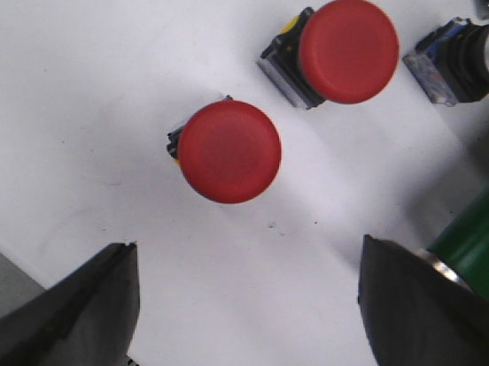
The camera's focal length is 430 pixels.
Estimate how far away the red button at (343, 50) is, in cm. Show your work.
Physical size: about 3.7 cm
Endpoints: (299, 50), (398, 50)
Size in pixels = 398 - 299 = 99 px
Depth = focal length * physical size / size in pixels = 430 * 3.7 / 99 = 16.1 cm
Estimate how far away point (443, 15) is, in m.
0.243
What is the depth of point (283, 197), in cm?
24.1
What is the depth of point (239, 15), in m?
0.222
